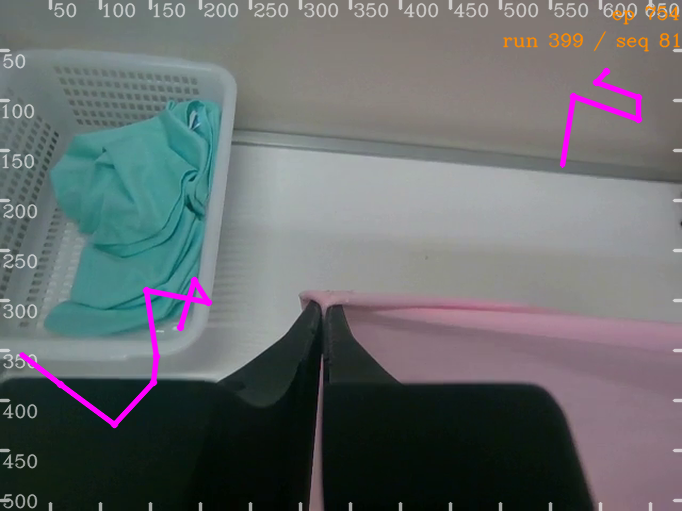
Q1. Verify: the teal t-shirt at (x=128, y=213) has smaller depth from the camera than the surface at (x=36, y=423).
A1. no

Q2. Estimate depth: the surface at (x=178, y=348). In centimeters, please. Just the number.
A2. 36

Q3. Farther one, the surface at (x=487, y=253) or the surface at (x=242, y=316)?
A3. surface at (x=487, y=253)

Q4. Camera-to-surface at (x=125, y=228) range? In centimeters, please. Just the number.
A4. 47

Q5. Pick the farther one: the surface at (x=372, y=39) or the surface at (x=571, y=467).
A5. surface at (x=372, y=39)

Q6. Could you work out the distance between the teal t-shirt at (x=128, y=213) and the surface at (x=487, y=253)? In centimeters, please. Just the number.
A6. 45

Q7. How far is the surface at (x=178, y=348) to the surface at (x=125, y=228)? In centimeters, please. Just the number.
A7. 19

